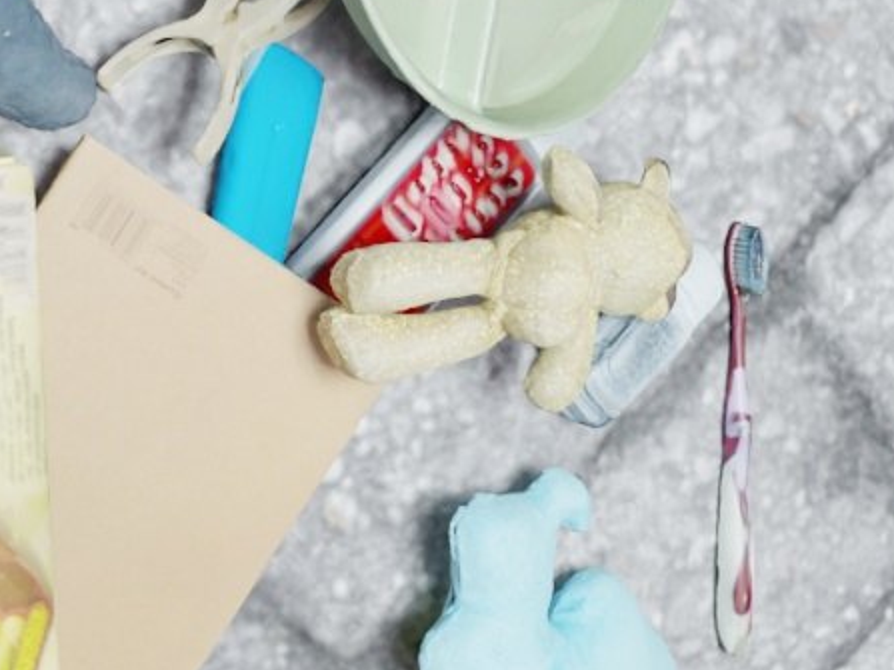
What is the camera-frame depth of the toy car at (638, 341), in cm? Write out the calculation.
Opposite edges: (722, 255), (563, 415)
True size across the line of sight ≈ 9.1 cm
Size in pixels = √((722 - 563)² + (415 - 255)²) = 226 px
Focal length ≈ 1840 px
Distance = focal length · true size / size in pixels = 1840 · 9.1 / 226 = 74.1 cm
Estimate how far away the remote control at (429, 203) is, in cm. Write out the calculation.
Opposite edges: (478, 131), (324, 293)
True size across the line of sight ≈ 8.6 cm
Size in pixels = √((478 - 324)² + (293 - 131)²) = 224 px
Distance = focal length · true size / size in pixels = 1840 · 8.6 / 224 = 70.6 cm
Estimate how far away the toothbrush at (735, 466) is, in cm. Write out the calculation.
Opposite edges: (746, 222), (733, 655)
True size across the line of sight ≈ 18.3 cm
Size in pixels = √((746 - 733)² + (655 - 222)²) = 433 px
Distance = focal length · true size / size in pixels = 1840 · 18.3 / 433 = 77.8 cm
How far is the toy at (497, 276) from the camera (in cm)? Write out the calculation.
Opposite edges: (322, 356), (670, 176)
True size across the line of sight ≈ 14.4 cm
Size in pixels = √((670 - 322)² + (356 - 176)²) = 392 px
Distance = focal length · true size / size in pixels = 1840 · 14.4 / 392 = 67.6 cm
